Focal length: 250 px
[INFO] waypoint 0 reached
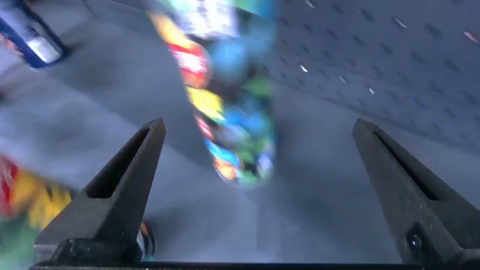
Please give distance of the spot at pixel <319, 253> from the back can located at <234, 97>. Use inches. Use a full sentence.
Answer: The Euclidean distance from the spot at pixel <319, 253> to the back can located at <234, 97> measures 5.9in.
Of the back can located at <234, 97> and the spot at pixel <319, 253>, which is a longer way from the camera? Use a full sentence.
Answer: Between the back can located at <234, 97> and the spot at pixel <319, 253>, the one lying at greater depth is the spot at pixel <319, 253>.
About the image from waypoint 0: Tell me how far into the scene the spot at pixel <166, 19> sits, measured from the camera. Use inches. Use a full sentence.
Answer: From where the picture was taken, the spot at pixel <166, 19> is about 4.9in away.
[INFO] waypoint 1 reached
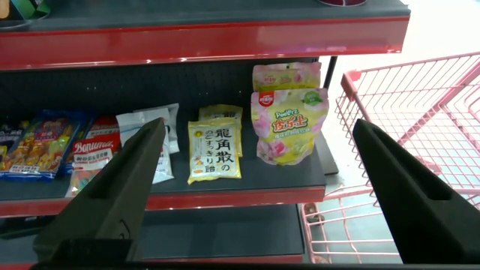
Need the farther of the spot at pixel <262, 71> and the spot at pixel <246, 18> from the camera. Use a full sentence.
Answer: Of the spot at pixel <262, 71> and the spot at pixel <246, 18>, the one farther from the camera is the spot at pixel <262, 71>.
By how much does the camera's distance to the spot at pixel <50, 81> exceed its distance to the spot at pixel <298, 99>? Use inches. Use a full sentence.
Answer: Relative to the camera, the spot at pixel <50, 81> is deeper than the spot at pixel <298, 99> by 6.4in.
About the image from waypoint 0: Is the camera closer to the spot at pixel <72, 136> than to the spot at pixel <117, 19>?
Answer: yes
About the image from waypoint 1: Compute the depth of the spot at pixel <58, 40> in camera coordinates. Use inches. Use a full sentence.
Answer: The estimated depth of the spot at pixel <58, 40> from the camera is 10.9in.
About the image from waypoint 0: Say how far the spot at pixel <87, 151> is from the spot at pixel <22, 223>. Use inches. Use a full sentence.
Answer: Between the spot at pixel <87, 151> and the spot at pixel <22, 223>, the distance is 3.6in.
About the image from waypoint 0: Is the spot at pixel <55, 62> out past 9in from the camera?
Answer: yes
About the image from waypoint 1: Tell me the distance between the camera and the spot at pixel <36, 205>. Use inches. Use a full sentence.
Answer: The camera sees the spot at pixel <36, 205> at a depth of 23.7in.
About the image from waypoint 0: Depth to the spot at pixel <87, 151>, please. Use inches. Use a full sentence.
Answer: The spot at pixel <87, 151> is at a depth of 11.5in.
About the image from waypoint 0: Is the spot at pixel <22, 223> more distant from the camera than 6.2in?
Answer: yes
